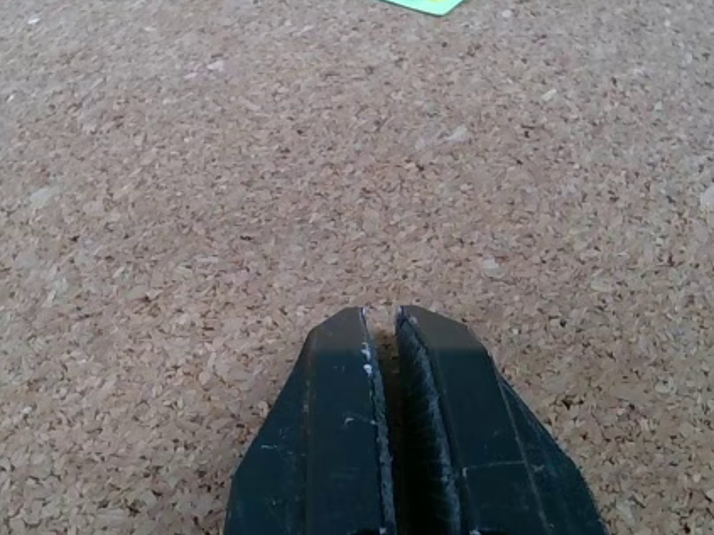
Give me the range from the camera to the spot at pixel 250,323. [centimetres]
11.2 cm
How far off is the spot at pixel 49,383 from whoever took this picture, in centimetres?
10.4 cm
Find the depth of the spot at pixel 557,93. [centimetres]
15.4 cm
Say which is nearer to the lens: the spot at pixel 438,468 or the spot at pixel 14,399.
The spot at pixel 438,468
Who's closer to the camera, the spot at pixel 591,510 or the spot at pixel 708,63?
The spot at pixel 591,510
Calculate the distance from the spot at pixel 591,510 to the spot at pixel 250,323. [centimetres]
6.4 cm
